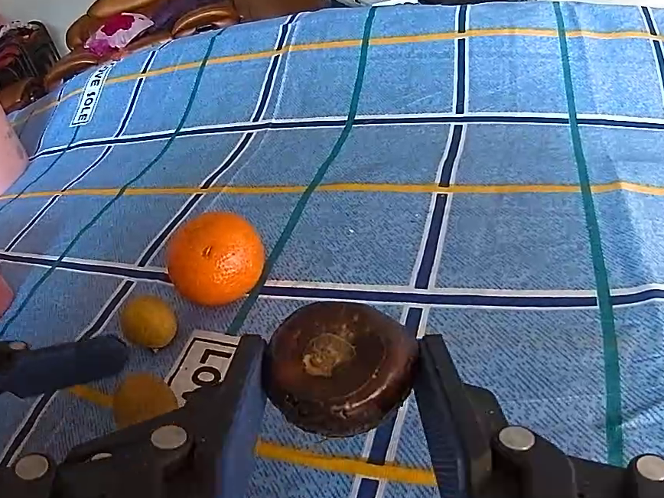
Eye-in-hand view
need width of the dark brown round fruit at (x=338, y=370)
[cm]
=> 3.4 cm
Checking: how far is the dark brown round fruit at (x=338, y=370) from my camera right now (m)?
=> 0.104 m
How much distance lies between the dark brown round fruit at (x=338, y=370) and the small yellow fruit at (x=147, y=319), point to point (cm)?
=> 12.1 cm
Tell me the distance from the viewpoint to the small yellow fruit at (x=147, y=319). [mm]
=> 191 mm
